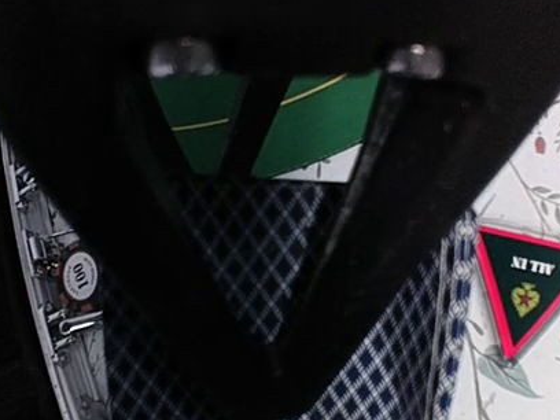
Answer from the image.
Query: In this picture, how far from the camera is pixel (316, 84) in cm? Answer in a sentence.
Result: The distance between the camera and pixel (316, 84) comes out to 23.3 centimeters.
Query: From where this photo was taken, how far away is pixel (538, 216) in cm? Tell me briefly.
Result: The depth of pixel (538, 216) is 18.6 centimeters.
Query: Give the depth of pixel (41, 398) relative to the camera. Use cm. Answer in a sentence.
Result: In this image, the depth of pixel (41, 398) is roughly 20.4 centimeters.
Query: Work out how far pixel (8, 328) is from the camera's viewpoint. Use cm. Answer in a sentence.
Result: Relative to the camera, pixel (8, 328) sits at a depth of 26.2 centimeters.
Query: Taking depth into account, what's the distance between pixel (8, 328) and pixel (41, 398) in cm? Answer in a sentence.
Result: The vector from pixel (8, 328) to pixel (41, 398) has a length of 8.2 centimeters.
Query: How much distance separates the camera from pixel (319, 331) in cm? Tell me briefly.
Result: The depth of pixel (319, 331) is 6.1 centimeters.
